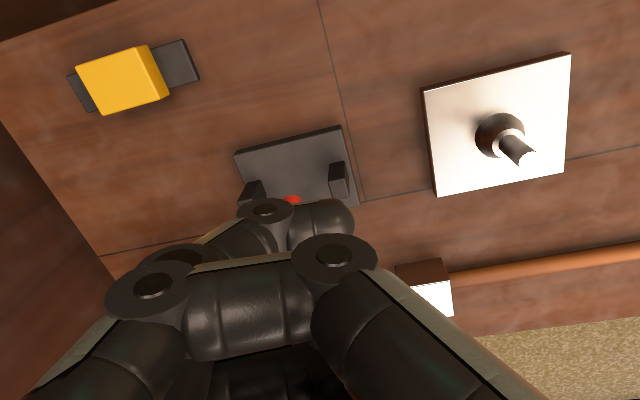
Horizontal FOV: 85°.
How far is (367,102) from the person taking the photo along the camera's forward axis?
0.322m

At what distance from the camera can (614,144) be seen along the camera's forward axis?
1.078ft

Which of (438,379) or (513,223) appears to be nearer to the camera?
(438,379)

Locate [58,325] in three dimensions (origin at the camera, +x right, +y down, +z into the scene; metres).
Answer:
(-0.323, 0.155, 0.430)

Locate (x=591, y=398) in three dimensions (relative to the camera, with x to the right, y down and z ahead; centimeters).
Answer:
(136.1, 99.5, 174.2)

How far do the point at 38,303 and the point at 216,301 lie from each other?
48.3 centimetres

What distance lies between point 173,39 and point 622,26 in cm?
37.5

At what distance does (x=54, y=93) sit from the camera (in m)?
0.335

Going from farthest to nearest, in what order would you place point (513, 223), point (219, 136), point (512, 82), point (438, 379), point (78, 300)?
point (78, 300) → point (513, 223) → point (219, 136) → point (512, 82) → point (438, 379)

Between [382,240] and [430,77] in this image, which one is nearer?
[430,77]

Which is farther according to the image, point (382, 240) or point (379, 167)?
point (382, 240)

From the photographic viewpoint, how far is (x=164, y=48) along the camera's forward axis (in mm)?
302

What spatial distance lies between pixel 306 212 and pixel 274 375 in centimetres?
5.0

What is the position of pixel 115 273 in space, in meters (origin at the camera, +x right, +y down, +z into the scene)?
(-0.263, 0.094, 0.446)

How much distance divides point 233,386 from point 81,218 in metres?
0.426

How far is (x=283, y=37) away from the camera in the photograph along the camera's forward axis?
29.9cm

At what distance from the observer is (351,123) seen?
333 millimetres

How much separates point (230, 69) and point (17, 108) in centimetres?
22.3

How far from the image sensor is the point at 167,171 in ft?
1.212

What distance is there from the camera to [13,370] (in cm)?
37.2

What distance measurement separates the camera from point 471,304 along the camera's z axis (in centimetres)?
43.7

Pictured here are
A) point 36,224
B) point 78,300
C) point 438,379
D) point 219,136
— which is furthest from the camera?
point 78,300

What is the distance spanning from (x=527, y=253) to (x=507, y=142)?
17.7 cm
